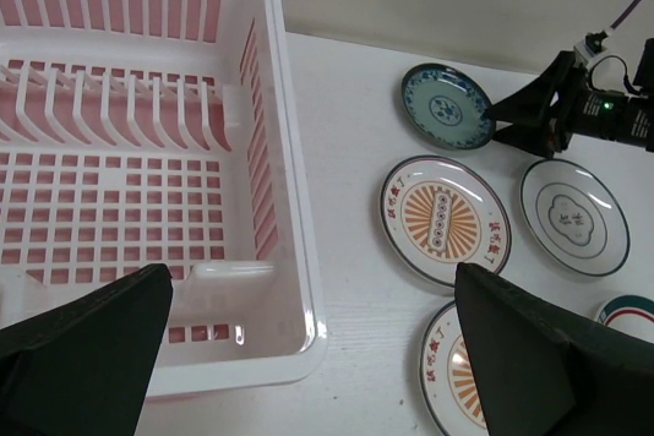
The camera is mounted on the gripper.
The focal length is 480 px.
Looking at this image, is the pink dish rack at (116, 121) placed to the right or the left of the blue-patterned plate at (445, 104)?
Left.
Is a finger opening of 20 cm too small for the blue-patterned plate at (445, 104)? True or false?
False.
